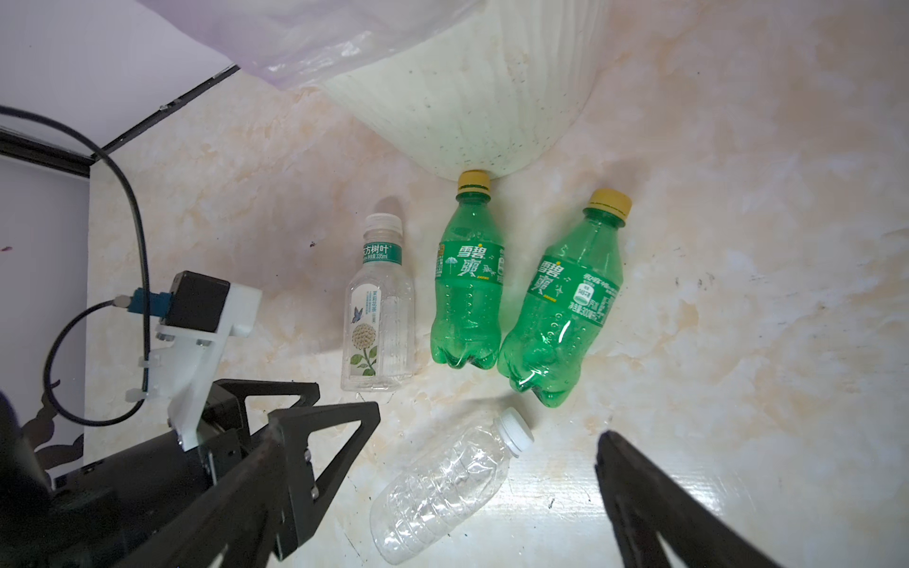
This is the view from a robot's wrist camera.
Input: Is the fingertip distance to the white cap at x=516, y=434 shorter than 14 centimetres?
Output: No.
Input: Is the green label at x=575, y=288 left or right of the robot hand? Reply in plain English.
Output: To line up with the green label at x=575, y=288, the gripper must shift right.
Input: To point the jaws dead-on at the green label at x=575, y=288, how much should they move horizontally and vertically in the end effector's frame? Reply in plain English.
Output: The sideways and vertical offset from the gripper's axis to the green label at x=575, y=288 is 0.098 metres to the right and 0.026 metres down.
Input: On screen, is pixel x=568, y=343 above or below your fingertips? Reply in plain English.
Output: In the 2D image, pixel x=568, y=343 is above the fingertips.
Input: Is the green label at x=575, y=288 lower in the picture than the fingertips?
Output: No.
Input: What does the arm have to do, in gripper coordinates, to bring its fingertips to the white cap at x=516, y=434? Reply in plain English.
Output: In the gripper's frame, the offset from the fingertips to the white cap at x=516, y=434 is 0.064 metres to the right, 0.144 metres down and 0.115 metres forward.
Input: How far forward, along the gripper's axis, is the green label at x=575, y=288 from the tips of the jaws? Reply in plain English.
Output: Depth-wise, along the approach, the green label at x=575, y=288 lies in front of the fingers by 0.134 metres.
